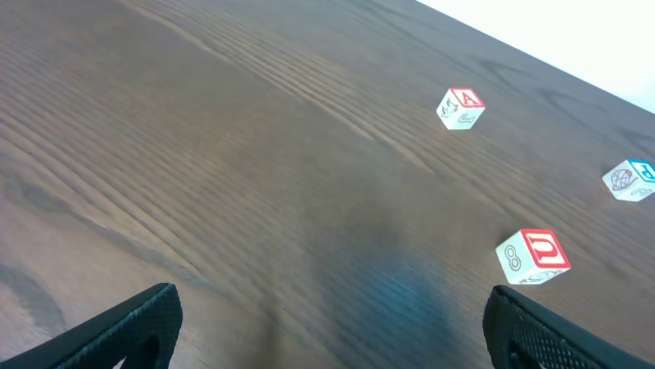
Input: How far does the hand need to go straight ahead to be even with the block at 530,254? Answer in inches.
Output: 4.5
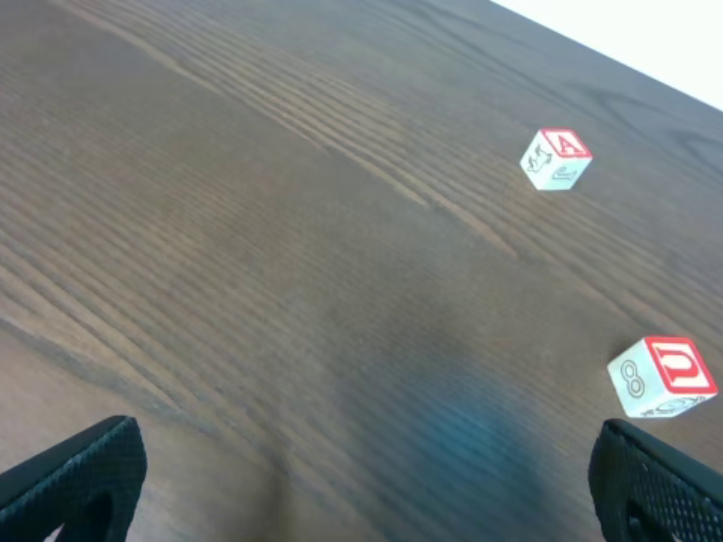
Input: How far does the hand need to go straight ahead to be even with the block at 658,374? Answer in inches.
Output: 4.5
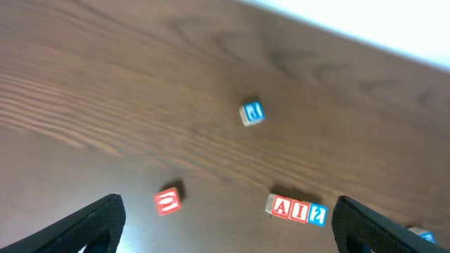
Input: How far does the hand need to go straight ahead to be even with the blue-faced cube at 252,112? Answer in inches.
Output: 10.9
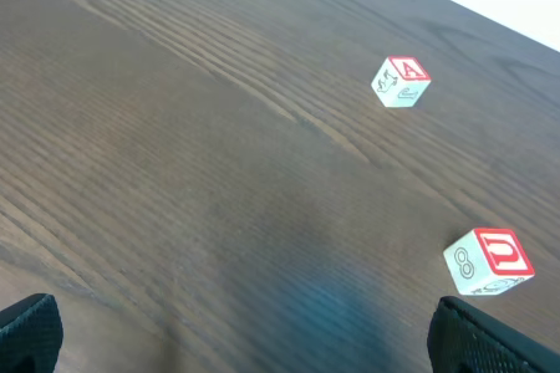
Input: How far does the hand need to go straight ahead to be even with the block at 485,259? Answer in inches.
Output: 4.5
